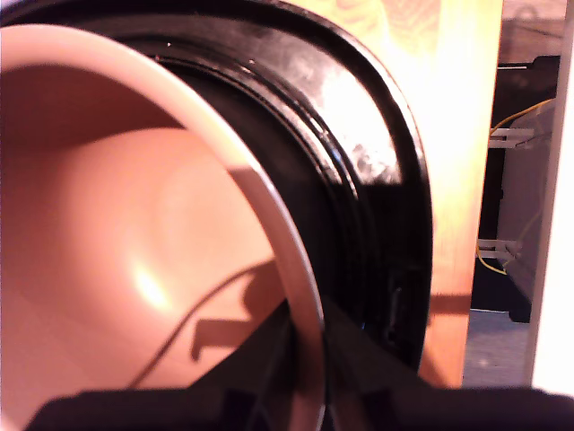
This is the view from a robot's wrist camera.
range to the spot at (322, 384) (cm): 11.1
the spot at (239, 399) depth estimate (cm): 6.8
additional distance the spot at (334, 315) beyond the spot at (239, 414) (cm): 4.7
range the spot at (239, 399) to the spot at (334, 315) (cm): 5.0
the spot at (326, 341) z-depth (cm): 10.9
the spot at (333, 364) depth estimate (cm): 10.0
